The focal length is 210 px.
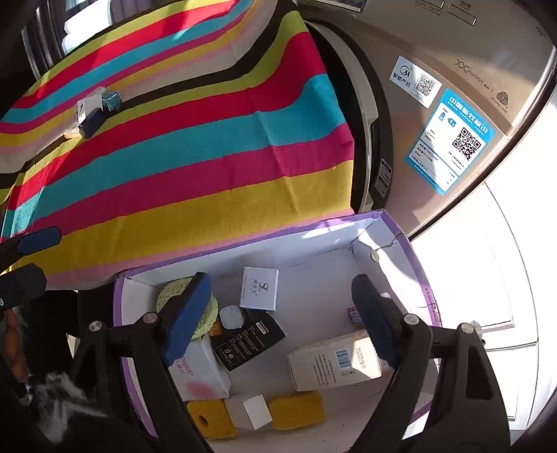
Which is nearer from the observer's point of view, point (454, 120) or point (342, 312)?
point (454, 120)

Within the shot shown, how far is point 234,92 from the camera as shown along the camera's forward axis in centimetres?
26.1

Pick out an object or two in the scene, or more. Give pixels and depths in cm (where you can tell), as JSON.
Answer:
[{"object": "green sponge", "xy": [163, 296]}, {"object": "blue label", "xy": [452, 139], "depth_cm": 15.7}, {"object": "purple-rimmed white box", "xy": [400, 240], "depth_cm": 20.4}]

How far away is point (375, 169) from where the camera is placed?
301 millimetres

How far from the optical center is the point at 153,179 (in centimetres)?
18.5

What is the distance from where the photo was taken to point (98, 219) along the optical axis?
0.528 feet

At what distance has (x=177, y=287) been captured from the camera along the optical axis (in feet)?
0.746

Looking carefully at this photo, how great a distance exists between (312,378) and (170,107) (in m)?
0.389

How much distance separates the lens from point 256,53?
260mm

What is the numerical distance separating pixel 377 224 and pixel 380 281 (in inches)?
3.32

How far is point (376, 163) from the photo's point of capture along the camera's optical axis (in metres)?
0.295

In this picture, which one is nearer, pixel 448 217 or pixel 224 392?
pixel 224 392

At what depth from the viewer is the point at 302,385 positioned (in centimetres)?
18.3

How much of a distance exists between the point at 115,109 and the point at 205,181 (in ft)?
0.929

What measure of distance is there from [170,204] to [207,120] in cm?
11.9

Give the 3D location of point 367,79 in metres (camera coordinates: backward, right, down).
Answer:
(-0.208, 0.103, -0.166)

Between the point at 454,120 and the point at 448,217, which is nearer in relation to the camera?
the point at 454,120

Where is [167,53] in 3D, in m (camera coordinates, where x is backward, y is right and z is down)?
(-0.324, -0.259, -0.363)
